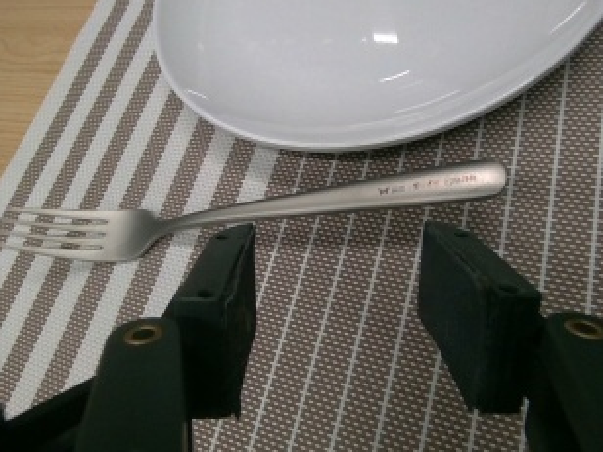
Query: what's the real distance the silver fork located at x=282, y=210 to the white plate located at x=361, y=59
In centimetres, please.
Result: 7.6 cm.
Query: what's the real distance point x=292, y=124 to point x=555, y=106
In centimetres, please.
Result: 9.5 cm.
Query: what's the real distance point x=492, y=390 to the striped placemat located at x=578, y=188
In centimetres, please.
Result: 9.4 cm.
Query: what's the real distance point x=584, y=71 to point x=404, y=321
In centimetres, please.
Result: 11.1 cm.
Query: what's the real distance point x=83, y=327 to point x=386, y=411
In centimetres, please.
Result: 12.3 cm.
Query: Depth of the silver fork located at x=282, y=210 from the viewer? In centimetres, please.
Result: 15.3 cm.
